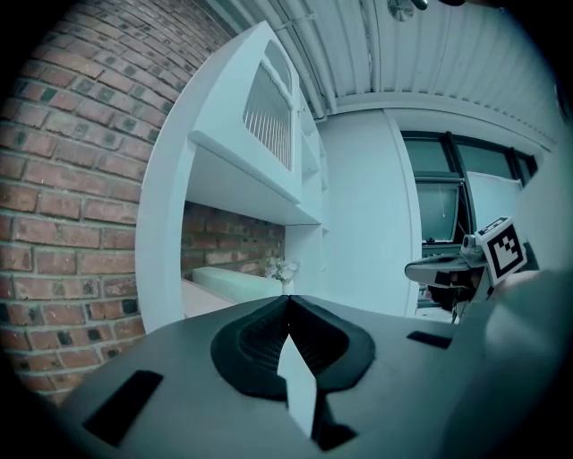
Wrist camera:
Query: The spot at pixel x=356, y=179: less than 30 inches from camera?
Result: no
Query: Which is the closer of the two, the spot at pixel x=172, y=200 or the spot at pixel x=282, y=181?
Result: the spot at pixel x=172, y=200
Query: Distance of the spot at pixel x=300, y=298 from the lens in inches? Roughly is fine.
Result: 4 inches
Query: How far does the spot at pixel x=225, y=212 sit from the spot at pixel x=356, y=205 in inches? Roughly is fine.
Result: 43 inches
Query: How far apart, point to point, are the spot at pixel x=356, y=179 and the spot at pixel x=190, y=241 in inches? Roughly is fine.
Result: 53 inches
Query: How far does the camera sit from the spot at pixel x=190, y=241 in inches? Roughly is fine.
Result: 15 inches
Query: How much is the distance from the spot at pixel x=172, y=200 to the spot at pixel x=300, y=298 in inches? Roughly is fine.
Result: 6 inches
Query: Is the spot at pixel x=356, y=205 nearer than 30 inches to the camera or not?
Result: no
